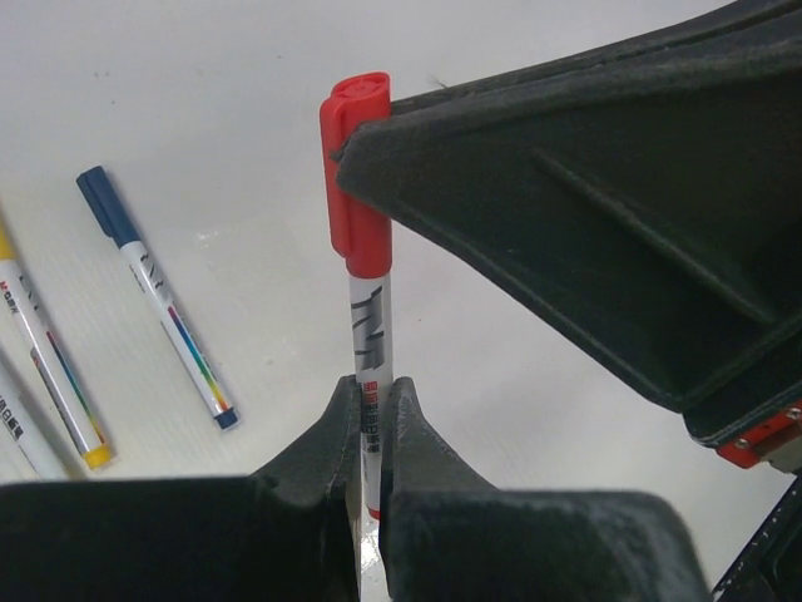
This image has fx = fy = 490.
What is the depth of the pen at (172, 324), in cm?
23.1
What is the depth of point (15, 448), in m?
0.20
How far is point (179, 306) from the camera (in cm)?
24.1
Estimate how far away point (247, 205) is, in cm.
26.3
